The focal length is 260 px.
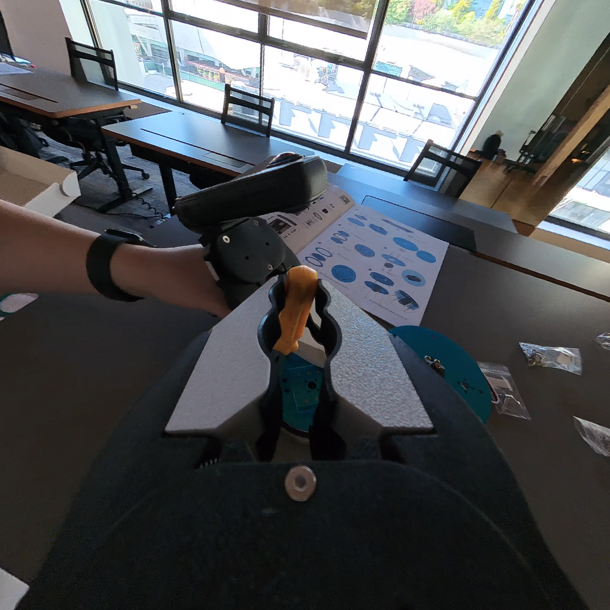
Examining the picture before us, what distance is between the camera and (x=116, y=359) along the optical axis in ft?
0.82

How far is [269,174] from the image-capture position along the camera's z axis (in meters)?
0.15

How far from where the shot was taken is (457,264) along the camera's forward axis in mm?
468

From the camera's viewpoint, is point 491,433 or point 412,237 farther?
point 412,237

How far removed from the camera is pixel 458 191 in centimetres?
185.1

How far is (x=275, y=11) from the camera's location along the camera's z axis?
8.462 ft

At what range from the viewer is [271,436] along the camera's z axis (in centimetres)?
22.5

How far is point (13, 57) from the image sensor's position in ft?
9.17

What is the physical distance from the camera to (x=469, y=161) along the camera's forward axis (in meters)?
1.78

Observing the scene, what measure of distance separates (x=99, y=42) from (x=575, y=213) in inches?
250.23

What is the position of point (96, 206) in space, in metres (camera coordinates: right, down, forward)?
(-1.867, -0.887, 2.295)

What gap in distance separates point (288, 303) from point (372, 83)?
3.65 meters

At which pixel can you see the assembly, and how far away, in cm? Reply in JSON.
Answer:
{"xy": [300, 389], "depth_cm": 24.0}

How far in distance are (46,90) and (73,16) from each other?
2.44 metres

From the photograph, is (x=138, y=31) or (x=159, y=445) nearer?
(x=159, y=445)

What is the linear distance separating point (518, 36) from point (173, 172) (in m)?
3.51

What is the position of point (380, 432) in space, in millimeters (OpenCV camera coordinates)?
(19, 32, 63)

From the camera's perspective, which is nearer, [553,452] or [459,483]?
[459,483]

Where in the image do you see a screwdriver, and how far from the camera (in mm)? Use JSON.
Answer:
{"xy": [294, 310], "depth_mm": 143}
